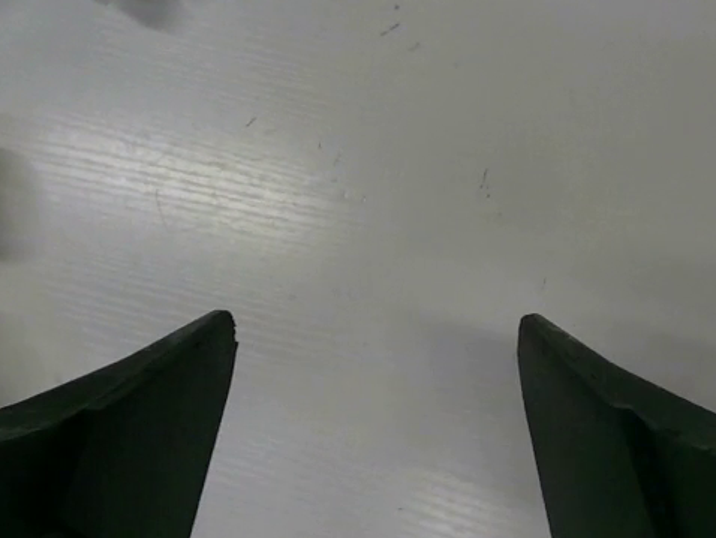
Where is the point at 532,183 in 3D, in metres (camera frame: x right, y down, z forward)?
(0.082, -0.040, 0.270)

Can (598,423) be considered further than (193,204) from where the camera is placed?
No

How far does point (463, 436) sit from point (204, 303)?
0.461ft

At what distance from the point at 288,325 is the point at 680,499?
0.774 feet

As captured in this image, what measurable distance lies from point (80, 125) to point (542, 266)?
23.7cm

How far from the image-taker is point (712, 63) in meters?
0.257

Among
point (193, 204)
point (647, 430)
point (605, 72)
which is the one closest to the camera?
point (647, 430)

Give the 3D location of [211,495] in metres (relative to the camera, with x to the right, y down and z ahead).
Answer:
(-0.071, 0.111, 0.296)

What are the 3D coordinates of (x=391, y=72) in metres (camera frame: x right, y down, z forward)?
(0.016, -0.093, 0.277)

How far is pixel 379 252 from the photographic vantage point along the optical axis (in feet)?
0.921

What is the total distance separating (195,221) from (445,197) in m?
0.122

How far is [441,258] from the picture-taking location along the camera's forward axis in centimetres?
27.7

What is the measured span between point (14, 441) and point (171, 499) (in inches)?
1.88

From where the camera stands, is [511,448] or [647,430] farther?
[511,448]

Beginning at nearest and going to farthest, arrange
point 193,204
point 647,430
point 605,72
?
point 647,430, point 605,72, point 193,204

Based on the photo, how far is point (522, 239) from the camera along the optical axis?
10.71 inches

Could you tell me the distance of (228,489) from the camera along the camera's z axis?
295mm

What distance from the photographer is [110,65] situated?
0.968 ft

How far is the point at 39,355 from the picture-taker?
0.306 metres

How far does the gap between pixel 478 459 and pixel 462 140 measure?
5.96 inches

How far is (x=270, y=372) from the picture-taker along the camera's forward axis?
0.952 feet

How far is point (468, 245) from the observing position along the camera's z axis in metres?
0.275
